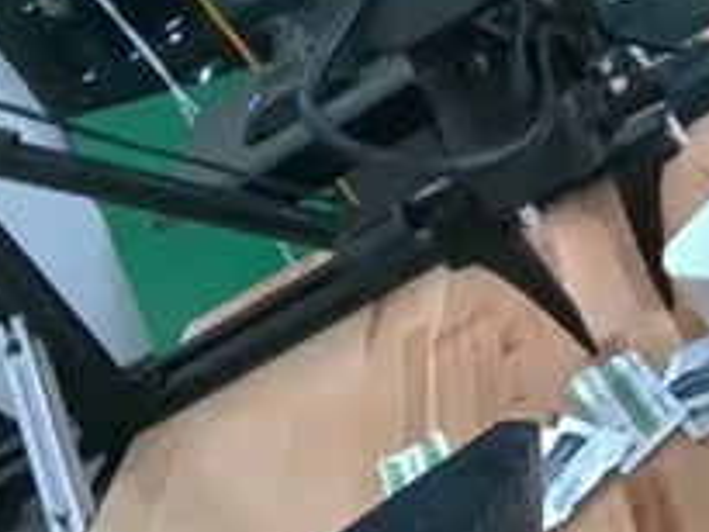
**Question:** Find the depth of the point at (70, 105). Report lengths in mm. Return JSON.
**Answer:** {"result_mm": 3825}

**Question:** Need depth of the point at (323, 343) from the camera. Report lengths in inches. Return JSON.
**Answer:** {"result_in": 30.0}

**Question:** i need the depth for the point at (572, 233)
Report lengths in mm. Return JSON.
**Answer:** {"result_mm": 662}

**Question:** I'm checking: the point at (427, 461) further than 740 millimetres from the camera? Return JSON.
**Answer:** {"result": false}

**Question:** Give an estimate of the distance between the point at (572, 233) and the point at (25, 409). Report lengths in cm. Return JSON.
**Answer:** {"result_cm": 34.3}

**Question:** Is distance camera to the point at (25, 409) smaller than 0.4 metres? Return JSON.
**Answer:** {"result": false}

